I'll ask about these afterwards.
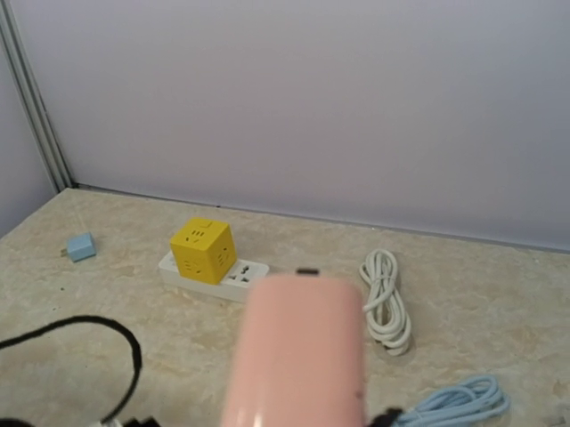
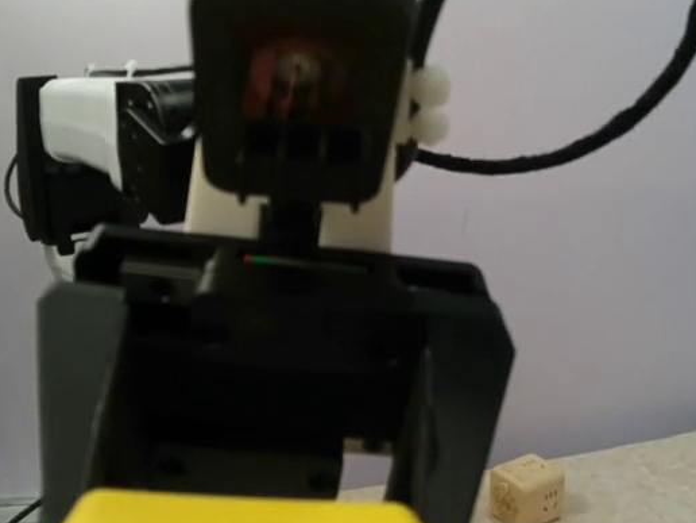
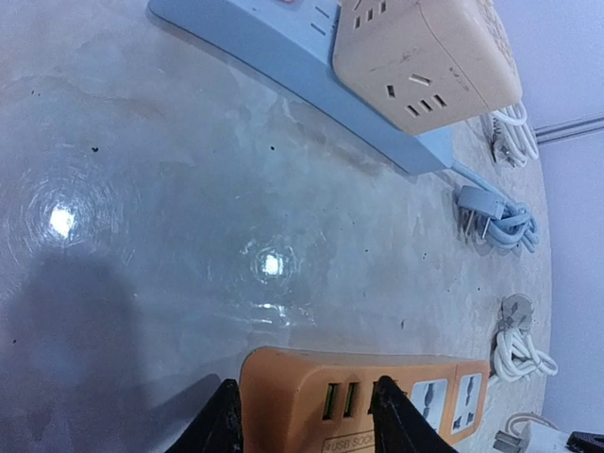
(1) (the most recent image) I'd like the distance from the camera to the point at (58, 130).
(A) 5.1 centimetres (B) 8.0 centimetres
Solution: (B) 8.0 centimetres
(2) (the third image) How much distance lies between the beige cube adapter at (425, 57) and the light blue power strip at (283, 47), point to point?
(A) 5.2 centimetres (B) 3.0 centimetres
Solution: (A) 5.2 centimetres
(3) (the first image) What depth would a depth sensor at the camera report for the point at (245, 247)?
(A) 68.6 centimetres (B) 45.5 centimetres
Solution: (A) 68.6 centimetres
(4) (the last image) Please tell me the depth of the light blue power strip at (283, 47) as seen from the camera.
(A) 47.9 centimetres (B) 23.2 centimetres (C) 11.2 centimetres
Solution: (C) 11.2 centimetres
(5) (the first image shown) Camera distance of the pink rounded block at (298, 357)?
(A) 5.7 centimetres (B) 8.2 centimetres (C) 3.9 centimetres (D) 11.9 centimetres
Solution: (B) 8.2 centimetres
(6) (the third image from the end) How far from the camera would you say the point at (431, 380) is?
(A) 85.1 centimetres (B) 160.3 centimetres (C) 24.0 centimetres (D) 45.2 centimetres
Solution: (D) 45.2 centimetres
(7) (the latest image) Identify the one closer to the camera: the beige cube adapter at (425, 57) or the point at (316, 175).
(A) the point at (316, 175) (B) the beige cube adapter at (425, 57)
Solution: (B) the beige cube adapter at (425, 57)
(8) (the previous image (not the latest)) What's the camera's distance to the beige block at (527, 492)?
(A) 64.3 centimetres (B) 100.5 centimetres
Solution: (A) 64.3 centimetres
